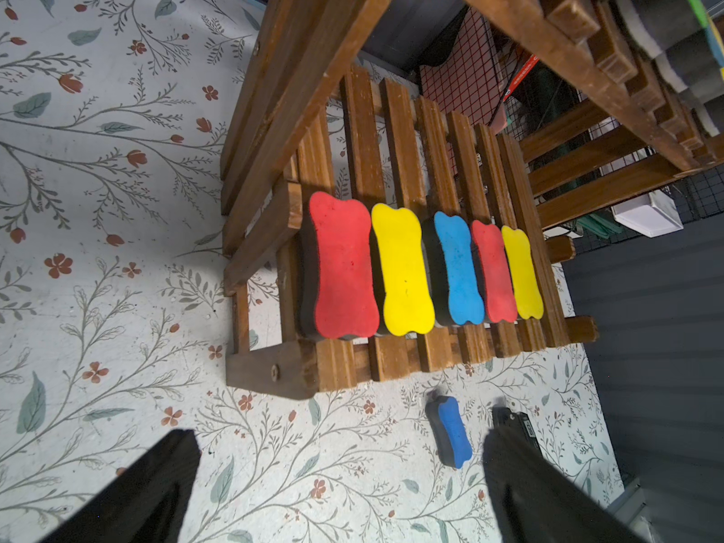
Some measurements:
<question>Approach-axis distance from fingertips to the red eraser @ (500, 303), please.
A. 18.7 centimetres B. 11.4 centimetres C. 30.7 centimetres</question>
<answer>B</answer>
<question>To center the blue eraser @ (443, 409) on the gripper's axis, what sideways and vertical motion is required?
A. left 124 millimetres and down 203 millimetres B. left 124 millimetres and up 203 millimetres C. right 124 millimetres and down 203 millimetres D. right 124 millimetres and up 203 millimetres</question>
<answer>C</answer>
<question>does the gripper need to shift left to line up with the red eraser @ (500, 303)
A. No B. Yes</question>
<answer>A</answer>
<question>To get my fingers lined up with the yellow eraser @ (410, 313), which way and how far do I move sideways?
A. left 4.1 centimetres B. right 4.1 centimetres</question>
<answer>B</answer>
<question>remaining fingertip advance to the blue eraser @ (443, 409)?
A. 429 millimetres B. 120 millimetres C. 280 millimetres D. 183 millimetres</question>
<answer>D</answer>
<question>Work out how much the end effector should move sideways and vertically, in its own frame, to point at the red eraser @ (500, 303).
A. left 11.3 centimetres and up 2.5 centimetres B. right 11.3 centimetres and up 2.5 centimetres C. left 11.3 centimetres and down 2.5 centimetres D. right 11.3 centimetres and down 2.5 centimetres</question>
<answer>D</answer>
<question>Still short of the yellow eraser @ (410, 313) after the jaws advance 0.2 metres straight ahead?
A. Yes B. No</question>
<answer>B</answer>
